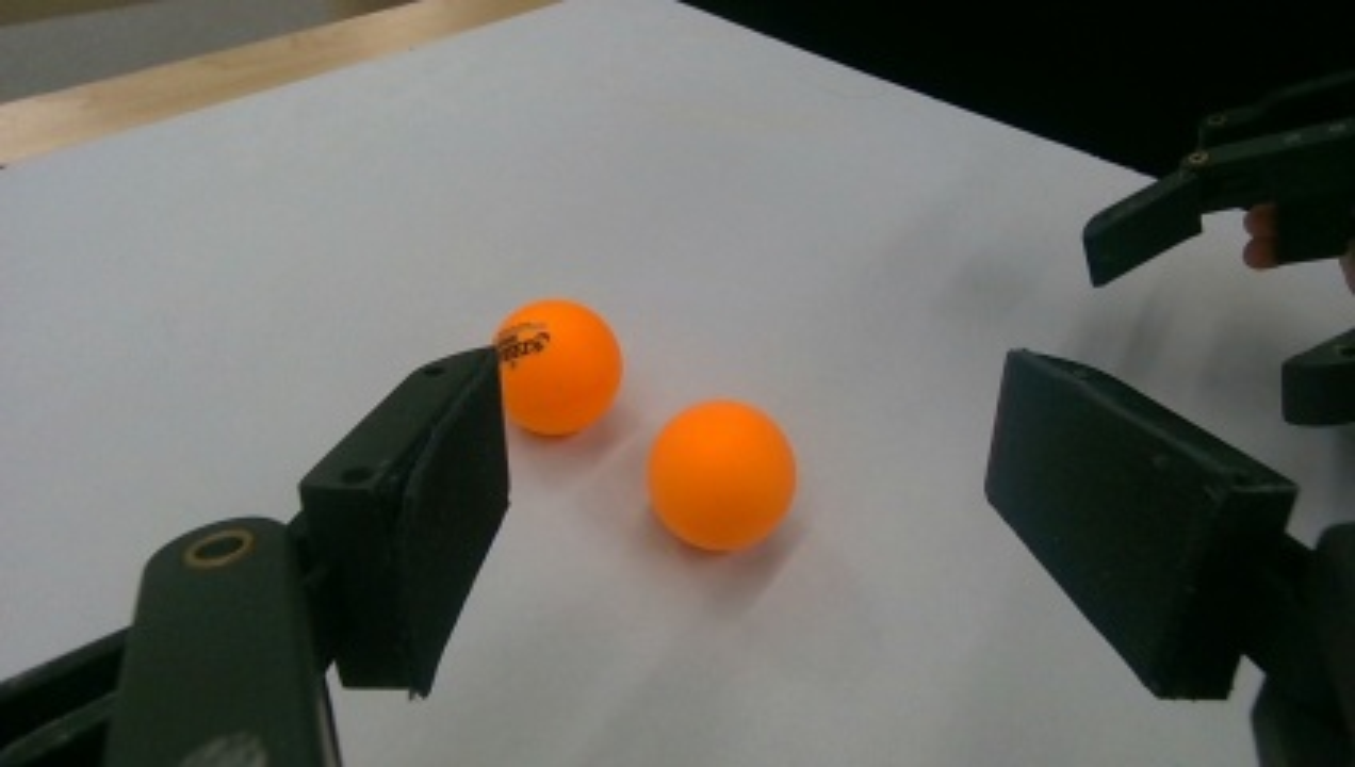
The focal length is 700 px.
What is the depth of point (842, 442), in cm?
22.9
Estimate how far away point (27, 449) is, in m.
0.191
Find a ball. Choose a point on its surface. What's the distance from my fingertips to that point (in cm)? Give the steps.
Where the fingertips would meet: at (739, 395), depth ≈ 11.2 cm
Ball: at (720, 455), depth ≈ 17.3 cm
Forward = object depth - fingertip depth = 17.3 - 11.2 = 6.1 cm
Right of the fingertips ≈ 0.1 cm
Down from the fingertips ≈ 1.6 cm
Distance = √(forward² + right² + down²) = √(6.1² + 0.1² + 1.6²) = 6.3 cm
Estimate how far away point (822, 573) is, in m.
0.194
